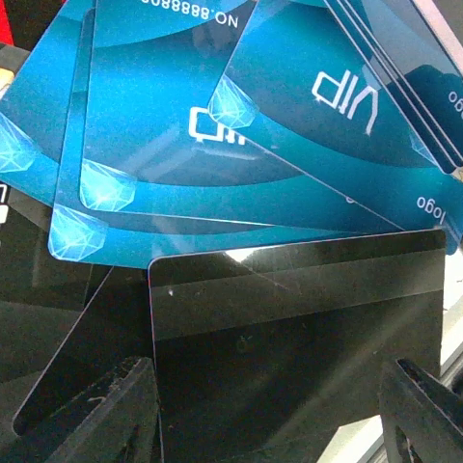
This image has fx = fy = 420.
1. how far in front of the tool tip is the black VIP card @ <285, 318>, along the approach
1.5 centimeters
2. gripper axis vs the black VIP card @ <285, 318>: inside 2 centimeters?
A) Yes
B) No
A
